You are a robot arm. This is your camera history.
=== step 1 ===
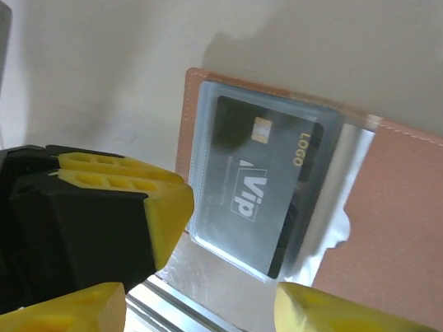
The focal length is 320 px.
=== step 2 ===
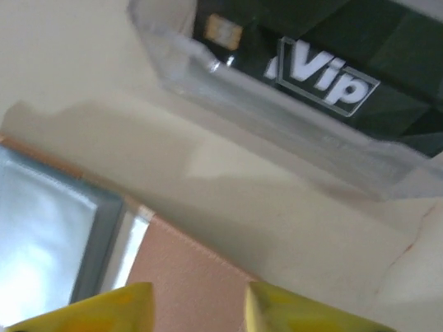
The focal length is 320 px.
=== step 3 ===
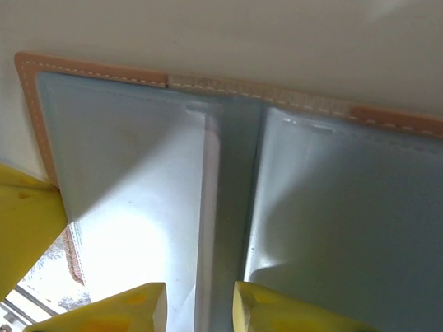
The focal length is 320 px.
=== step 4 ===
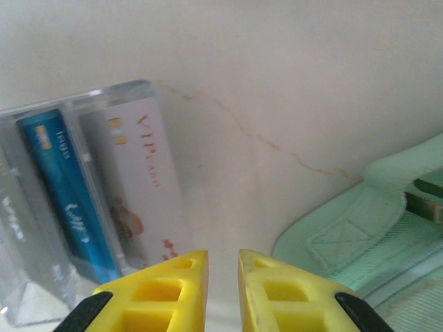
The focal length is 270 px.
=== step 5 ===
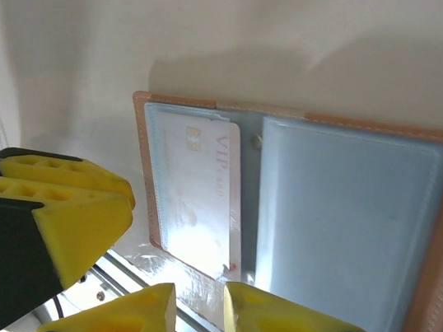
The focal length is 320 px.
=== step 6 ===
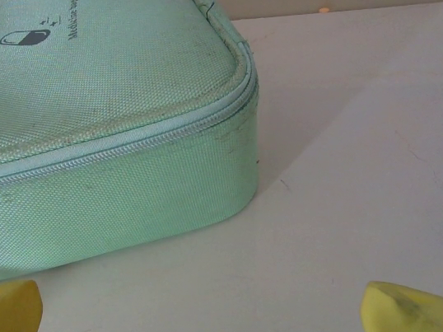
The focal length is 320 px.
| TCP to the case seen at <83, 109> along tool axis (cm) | 7.1 |
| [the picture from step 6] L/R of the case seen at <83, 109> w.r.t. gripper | left |
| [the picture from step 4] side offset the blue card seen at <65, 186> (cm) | 7.3 left |
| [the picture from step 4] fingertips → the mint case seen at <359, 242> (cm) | 8.7 |
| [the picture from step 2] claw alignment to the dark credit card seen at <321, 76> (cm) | 3.5 right; 5.8 up |
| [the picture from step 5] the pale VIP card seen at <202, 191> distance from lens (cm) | 16.1 |
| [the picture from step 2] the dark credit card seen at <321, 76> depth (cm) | 9.4 |
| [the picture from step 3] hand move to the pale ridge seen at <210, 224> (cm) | 0.2 right; 2.4 up; 0.3 forward |
